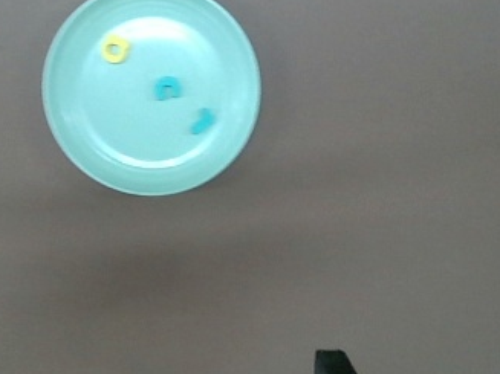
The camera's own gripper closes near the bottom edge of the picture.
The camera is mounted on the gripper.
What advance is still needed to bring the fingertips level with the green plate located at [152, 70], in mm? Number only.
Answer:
403
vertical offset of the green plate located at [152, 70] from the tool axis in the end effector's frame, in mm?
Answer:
up: 92
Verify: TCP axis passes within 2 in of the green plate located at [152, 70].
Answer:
No
